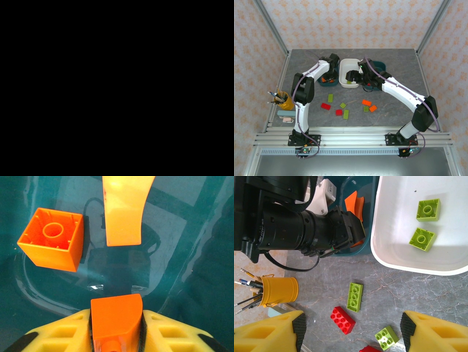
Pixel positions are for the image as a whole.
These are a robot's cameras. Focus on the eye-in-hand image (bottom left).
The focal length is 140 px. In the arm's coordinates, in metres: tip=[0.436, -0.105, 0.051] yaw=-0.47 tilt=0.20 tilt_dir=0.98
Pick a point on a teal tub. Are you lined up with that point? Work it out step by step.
Teal tub: pixel (183, 231)
Going straight down, the gripper lands at: (117, 317)
Error right in the image ≈ 0.052 m
Error up in the image ≈ 0.052 m
Image right, in the arm's axes = (cos(yaw), sin(yaw)) = (cos(-0.47), sin(-0.47)) = (0.892, -0.453)
Image up, in the arm's axes = (-sin(yaw), cos(yaw)) = (0.453, 0.892)
Move = error right · image right + error up · image up = 0.052 · (0.892, -0.453) + 0.052 · (0.453, 0.892) = (0.070, 0.023) m
New position = tip + move = (0.436, -0.105) + (0.070, 0.023) = (0.506, -0.082) m
Length of the move = √(0.070² + 0.023²) = 0.074 m
Lined up (within 0.02 m)? 0.074 ≥ 0.02, so no
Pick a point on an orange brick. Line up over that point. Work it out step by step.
Orange brick: pixel (51, 238)
Going straight down, the gripper lands at: (117, 317)
Error right in the image ≈ -0.040 m
Error up in the image ≈ 0.050 m
Image right, in the arm's axes = (cos(yaw), sin(yaw)) = (cos(-0.47), sin(-0.47)) = (0.892, -0.453)
Image up, in the arm's axes = (-sin(yaw), cos(yaw)) = (0.453, 0.892)
Move = error right · image right + error up · image up = -0.040 · (0.892, -0.453) + 0.050 · (0.453, 0.892) = (-0.013, 0.063) m
New position = tip + move = (0.436, -0.105) + (-0.013, 0.063) = (0.423, -0.042) m
Length of the move = √((-0.013)² + 0.063²) = 0.064 m
Lined up before moving (within 0.02 m)? 0.064 ≥ 0.02, so no
